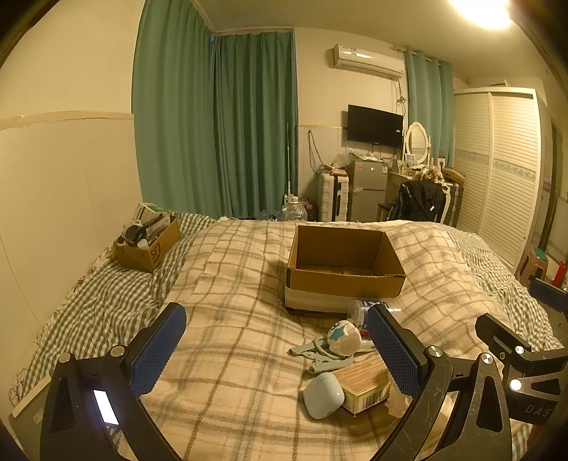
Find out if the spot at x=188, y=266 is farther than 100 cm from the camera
No
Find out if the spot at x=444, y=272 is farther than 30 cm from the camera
Yes
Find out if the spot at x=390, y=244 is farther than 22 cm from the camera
Yes
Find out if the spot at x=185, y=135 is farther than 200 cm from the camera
No
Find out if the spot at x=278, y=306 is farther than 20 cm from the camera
Yes
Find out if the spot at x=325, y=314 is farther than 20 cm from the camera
Yes
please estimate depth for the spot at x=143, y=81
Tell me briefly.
It's 72.7 cm away.
